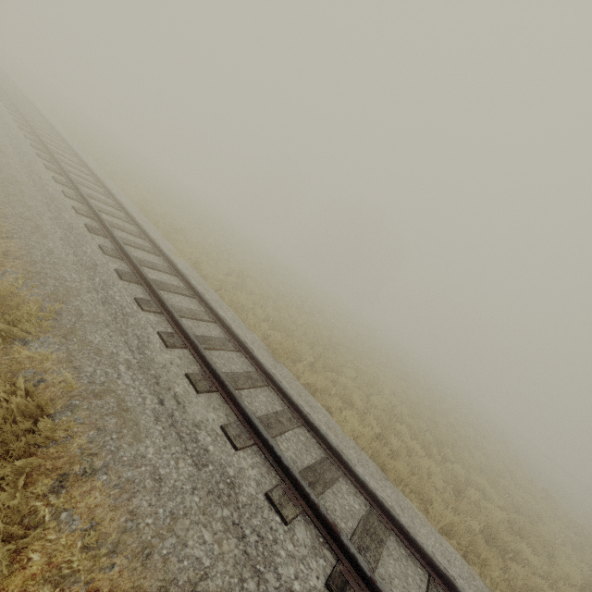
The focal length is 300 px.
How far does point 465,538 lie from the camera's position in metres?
6.61

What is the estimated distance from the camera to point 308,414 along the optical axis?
19.1ft

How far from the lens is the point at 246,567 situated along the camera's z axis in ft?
9.89

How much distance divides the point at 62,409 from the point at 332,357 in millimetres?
10117

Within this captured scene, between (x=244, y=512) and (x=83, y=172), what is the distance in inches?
543

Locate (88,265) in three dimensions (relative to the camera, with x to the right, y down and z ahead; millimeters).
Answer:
(-4256, -616, 6066)

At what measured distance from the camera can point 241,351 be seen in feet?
22.2

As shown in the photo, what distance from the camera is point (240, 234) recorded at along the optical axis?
34.3 meters

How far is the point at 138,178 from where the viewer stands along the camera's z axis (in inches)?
873

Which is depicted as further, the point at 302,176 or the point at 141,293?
the point at 302,176

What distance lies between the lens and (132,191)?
16438mm

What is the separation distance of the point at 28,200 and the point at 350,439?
9.53m

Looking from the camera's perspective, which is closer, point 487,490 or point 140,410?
point 140,410

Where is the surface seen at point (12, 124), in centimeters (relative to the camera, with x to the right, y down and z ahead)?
(-1102, -667, 1151)

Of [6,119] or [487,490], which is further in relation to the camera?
[6,119]

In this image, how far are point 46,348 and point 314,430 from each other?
14.6 ft

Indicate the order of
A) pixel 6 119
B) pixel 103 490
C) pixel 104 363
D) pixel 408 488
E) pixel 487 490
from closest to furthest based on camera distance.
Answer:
pixel 103 490
pixel 104 363
pixel 408 488
pixel 487 490
pixel 6 119

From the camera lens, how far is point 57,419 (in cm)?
329

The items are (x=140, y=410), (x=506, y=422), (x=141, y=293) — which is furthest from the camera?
(x=506, y=422)

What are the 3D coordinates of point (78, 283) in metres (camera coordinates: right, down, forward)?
(-3.98, -0.23, 5.41)

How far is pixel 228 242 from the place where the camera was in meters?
23.7
